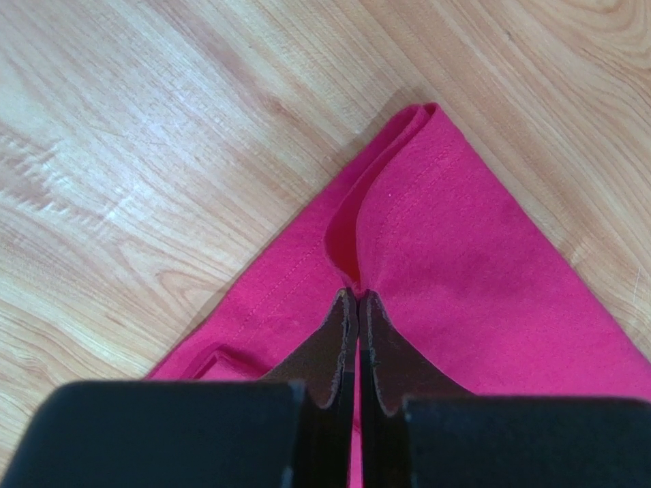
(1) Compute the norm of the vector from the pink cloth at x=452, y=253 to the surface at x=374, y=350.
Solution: 12.0 cm
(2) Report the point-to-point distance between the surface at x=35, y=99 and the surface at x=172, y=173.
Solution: 5.1 cm
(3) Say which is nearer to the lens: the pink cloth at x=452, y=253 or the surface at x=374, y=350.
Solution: The surface at x=374, y=350
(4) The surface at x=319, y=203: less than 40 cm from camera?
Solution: Yes
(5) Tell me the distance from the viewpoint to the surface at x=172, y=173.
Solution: 17.8 cm
